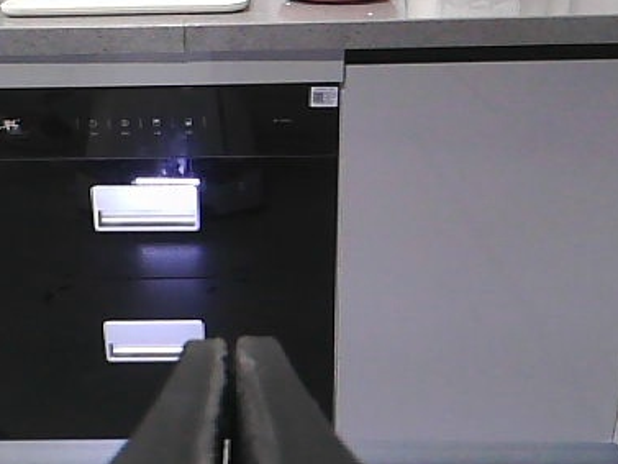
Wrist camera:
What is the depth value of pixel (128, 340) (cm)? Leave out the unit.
132.1

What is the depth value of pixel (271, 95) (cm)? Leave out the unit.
115.9

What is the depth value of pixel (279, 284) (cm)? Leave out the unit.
128.8

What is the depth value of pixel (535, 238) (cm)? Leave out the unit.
126.8

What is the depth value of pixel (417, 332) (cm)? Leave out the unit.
133.2

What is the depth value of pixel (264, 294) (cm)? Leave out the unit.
129.4

